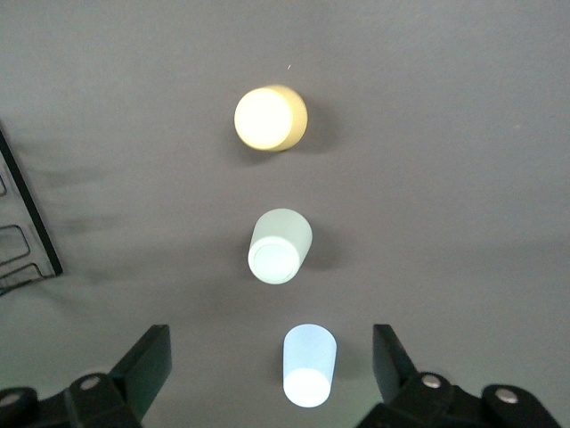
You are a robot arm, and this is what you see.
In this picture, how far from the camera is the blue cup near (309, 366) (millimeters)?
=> 418 mm from the camera.
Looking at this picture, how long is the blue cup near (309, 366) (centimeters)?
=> That's around 10.7 cm.
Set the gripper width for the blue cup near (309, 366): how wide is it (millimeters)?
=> I'd say 67 mm.
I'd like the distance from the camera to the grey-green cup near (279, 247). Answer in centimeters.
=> The camera is 36.6 cm from the grey-green cup near (279, 247).
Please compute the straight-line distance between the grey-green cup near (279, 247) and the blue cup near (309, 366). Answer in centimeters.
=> They're about 16.2 cm apart.
